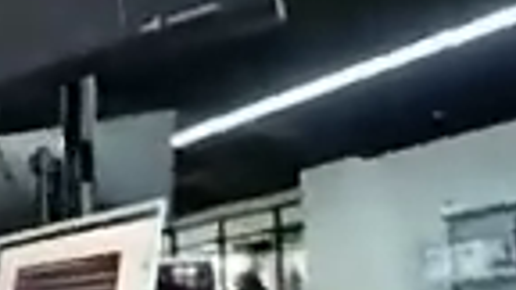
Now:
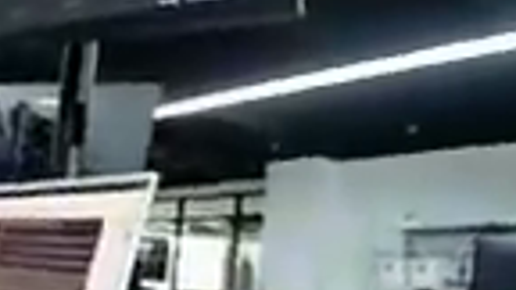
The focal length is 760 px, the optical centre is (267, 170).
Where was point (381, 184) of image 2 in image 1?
[416, 174]
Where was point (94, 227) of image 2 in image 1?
[113, 261]
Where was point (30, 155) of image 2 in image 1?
[55, 199]
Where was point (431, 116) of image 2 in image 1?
[455, 99]
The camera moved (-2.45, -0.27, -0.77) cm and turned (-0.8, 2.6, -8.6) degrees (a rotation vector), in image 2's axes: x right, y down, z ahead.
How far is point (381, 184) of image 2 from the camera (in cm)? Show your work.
Same point in image 1: (416, 174)
Lens distortion: small
Without the rotation = (416, 174) rotated by (0.8, -2.6, 8.6) degrees = (379, 183)
Parallax in x = 379 - 381 = -2 px, too small to triangulate
Depth ≈ 600.9 cm
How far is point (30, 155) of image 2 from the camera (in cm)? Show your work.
Same point in image 1: (55, 199)
Lens distortion: too large to triangulate
Depth ≈ 191.4 cm
